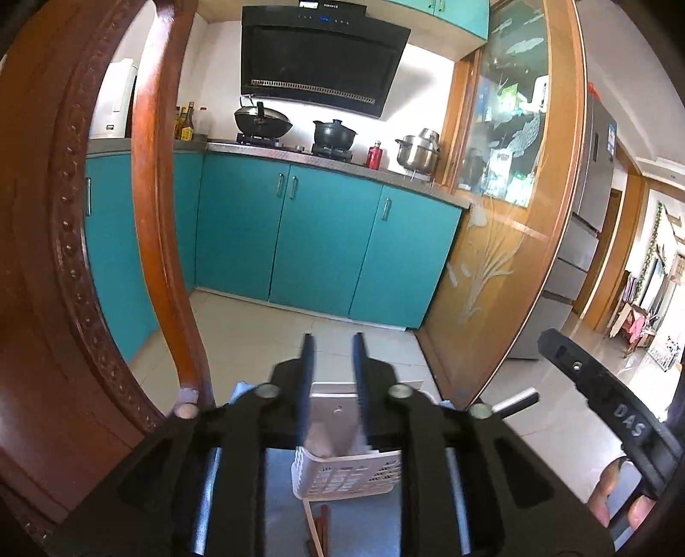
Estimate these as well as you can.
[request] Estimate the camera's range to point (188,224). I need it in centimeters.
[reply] 104.7
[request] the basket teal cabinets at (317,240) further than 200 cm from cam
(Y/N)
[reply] N
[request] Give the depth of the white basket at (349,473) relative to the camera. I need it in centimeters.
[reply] 19.6
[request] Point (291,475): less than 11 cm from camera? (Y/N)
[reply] N
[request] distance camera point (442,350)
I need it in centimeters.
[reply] 114.8
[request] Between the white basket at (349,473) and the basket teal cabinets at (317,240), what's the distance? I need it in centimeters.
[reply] 107.0
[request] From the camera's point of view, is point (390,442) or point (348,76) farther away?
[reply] point (348,76)
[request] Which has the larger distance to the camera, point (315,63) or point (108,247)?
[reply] point (315,63)
